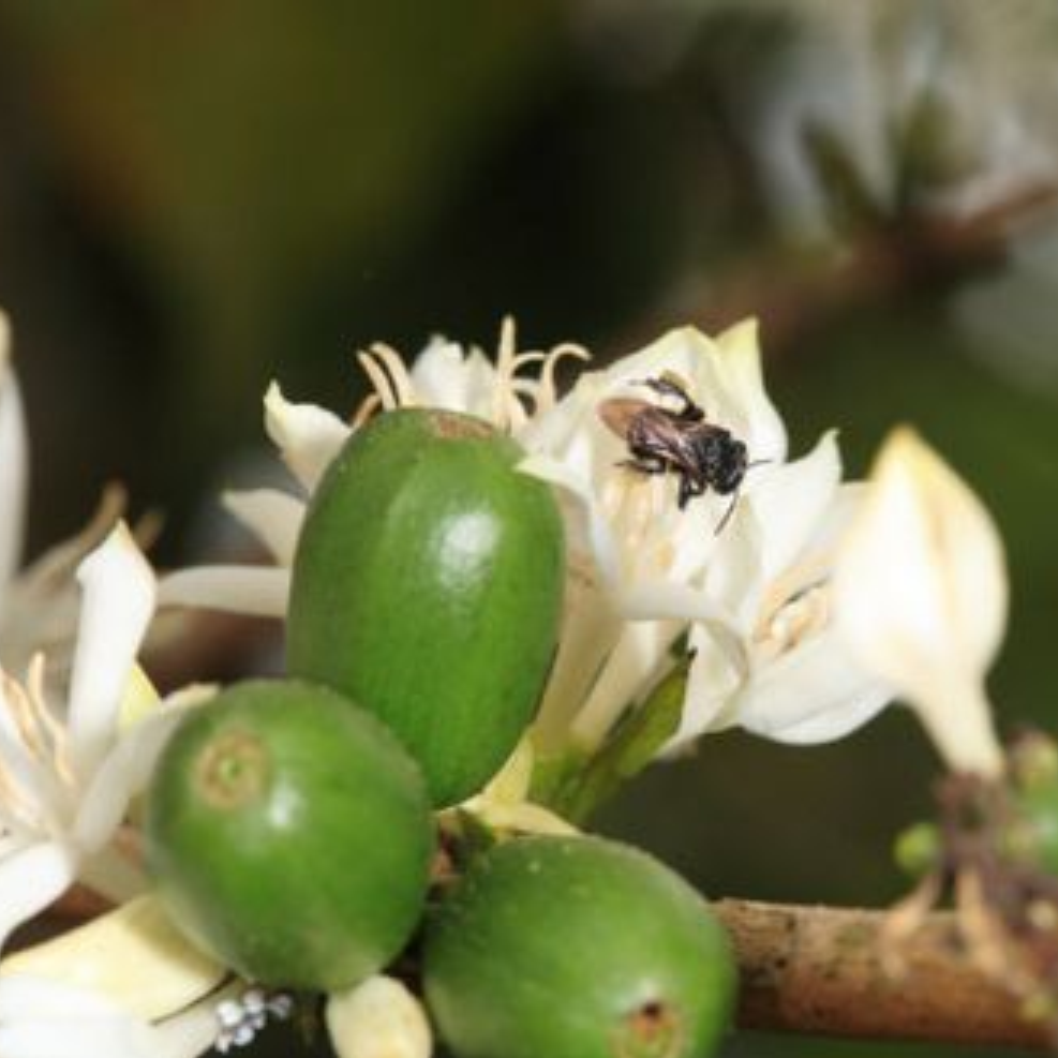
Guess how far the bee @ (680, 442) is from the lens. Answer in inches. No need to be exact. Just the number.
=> 7
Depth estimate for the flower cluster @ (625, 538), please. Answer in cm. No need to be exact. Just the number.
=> 17
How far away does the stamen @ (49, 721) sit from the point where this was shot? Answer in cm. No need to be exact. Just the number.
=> 16
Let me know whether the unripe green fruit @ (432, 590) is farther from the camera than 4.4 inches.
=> Yes.
